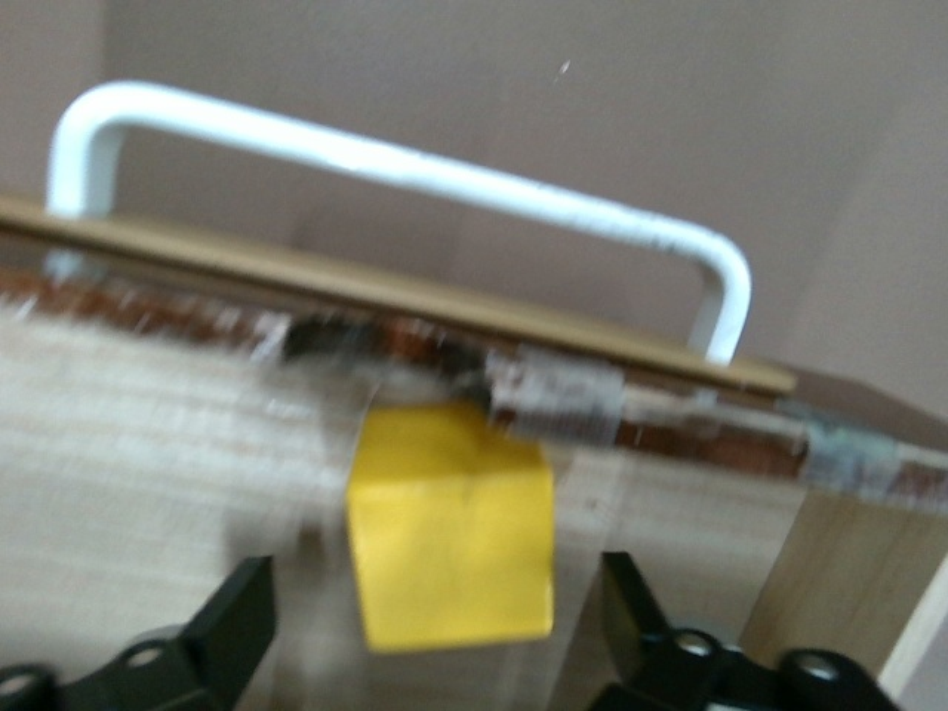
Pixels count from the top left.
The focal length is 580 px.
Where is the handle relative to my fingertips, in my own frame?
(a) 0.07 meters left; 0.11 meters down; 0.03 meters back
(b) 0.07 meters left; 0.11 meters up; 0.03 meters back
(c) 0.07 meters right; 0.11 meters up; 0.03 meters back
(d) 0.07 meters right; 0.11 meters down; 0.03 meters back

b

